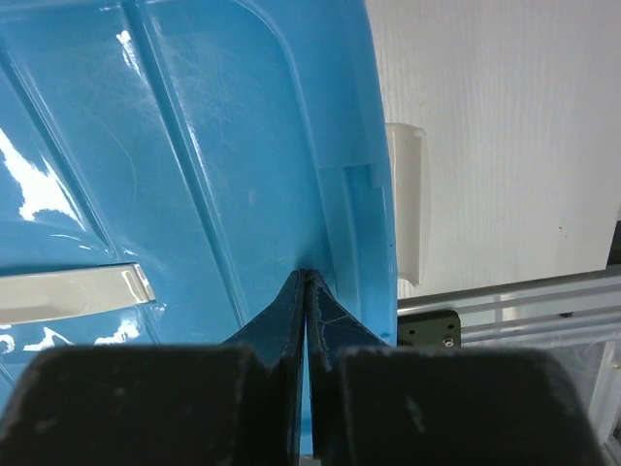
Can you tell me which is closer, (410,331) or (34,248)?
(34,248)

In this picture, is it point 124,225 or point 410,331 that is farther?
point 410,331

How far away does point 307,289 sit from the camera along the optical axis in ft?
0.394

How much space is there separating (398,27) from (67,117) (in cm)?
20.6

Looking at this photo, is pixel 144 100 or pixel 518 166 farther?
pixel 518 166

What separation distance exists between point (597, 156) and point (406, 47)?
178 millimetres

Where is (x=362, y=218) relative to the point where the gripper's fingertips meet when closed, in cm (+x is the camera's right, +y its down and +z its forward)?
(2.0, -2.2, -1.7)

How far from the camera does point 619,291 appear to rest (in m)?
0.371

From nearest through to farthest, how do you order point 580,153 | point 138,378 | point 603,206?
point 138,378 → point 580,153 → point 603,206

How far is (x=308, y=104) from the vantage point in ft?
0.389

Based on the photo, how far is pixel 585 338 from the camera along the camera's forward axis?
40.2cm

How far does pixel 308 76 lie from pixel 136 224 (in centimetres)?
10.0

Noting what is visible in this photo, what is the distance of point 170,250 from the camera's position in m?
0.169

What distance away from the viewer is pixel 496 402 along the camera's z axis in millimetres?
32

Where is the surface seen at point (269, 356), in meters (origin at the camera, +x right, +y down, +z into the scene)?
(-0.007, 0.022, 0.068)

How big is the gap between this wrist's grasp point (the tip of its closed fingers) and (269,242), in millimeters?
24

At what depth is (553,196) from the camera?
1.034ft

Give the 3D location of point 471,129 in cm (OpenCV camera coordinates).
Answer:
(12.2, -7.9, 28.6)

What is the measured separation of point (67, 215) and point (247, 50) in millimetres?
106

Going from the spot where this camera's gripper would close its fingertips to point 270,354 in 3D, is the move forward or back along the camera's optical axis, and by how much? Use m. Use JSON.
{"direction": "back", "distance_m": 0.079}

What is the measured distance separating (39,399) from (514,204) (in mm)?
351

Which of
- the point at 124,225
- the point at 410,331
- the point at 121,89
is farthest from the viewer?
the point at 410,331

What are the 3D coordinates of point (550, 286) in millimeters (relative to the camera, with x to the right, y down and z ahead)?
(237, 52, 371)

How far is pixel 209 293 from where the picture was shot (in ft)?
0.582

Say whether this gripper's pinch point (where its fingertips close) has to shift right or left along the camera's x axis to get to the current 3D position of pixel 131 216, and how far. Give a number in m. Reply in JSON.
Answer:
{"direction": "left", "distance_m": 0.075}

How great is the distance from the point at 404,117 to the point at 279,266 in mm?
175

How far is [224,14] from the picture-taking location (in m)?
0.124
